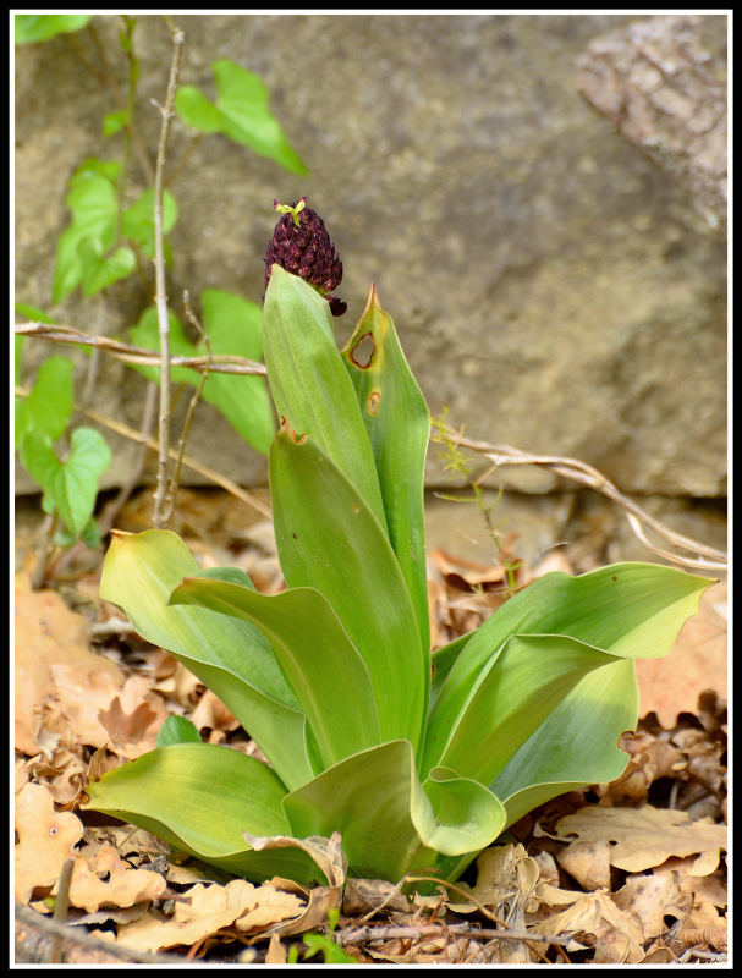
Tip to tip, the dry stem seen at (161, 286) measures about 26.9 centimetres.
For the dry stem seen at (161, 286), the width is 0.4 centimetres.
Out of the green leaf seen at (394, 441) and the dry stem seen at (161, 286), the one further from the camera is the dry stem.
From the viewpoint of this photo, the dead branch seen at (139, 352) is 58.5 centimetres away.
